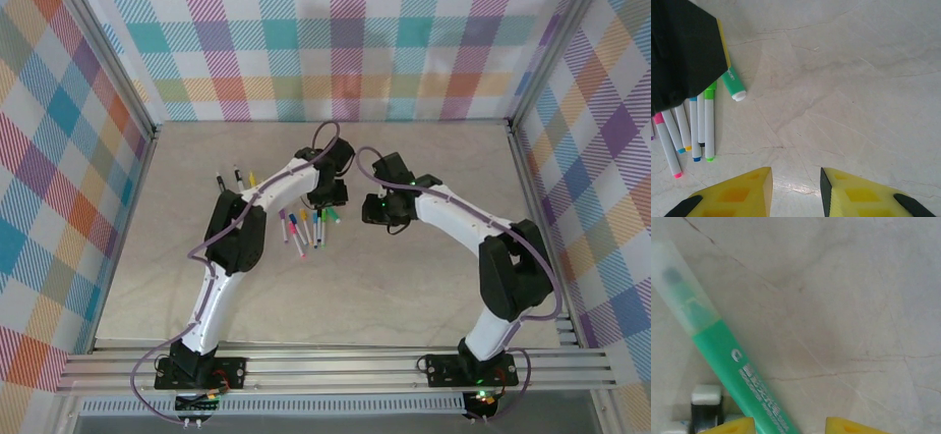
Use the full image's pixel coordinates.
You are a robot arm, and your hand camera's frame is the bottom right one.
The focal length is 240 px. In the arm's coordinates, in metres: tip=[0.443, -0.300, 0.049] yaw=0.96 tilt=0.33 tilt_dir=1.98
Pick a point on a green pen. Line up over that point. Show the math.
Green pen: pixel (749, 388)
Going straight down, the gripper lands at: (783, 411)
Error right in the image ≈ -0.015 m
Error up in the image ≈ 0.014 m
Image right, in the arm's axes = (cos(yaw), sin(yaw)) = (cos(0.96), sin(0.96)) = (0.574, 0.819)
Image up, in the arm's axes = (-sin(yaw), cos(yaw)) = (-0.819, 0.574)
Move = error right × image right + error up × image up = -0.015 × (0.574, 0.819) + 0.014 × (-0.819, 0.574) = (-0.020, -0.004) m
Goal = tip + move = (0.443, -0.300) + (-0.020, -0.004) = (0.423, -0.304) m
Distance to move = √((-0.020)² + (-0.004)²) = 0.02040 m
Already lined up (within 0.02 m)? 0.02040 ≥ 0.02, so no
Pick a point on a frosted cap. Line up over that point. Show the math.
Frosted cap: pixel (674, 285)
Going straight down, the gripper lands at: (783, 411)
Error right in the image ≈ -0.045 m
Error up in the image ≈ 0.057 m
Image right, in the arm's axes = (cos(yaw), sin(yaw)) = (cos(0.96), sin(0.96)) = (0.574, 0.819)
Image up, in the arm's axes = (-sin(yaw), cos(yaw)) = (-0.819, 0.574)
Move = error right × image right + error up × image up = -0.045 × (0.574, 0.819) + 0.057 × (-0.819, 0.574) = (-0.073, -0.004) m
Goal = tip + move = (0.443, -0.300) + (-0.073, -0.004) = (0.370, -0.304) m
Distance to move = √((-0.073)² + (-0.004)²) = 0.073 m
Already lined up (within 0.02 m)? 0.073 ≥ 0.02, so no
